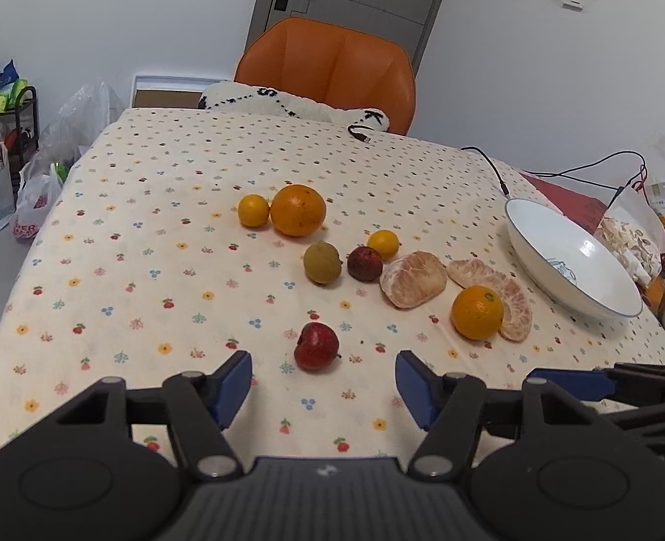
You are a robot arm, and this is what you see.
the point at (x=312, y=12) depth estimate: 140 cm
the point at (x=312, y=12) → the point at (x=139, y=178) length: 156 cm
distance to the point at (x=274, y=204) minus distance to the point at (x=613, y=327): -6 cm
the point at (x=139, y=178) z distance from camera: 30 cm
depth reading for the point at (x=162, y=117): 43 cm
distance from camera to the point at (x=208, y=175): 33 cm
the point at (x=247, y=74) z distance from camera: 84 cm
